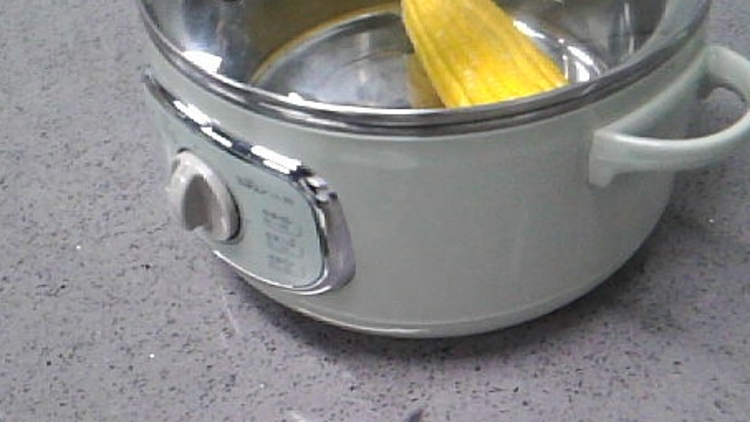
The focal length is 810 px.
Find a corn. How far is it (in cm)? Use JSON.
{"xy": [479, 62], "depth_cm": 36.3}
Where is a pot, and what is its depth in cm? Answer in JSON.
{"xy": [383, 211], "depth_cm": 29.3}
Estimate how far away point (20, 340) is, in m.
0.393
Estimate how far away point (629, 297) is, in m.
0.391
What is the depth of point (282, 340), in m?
0.385
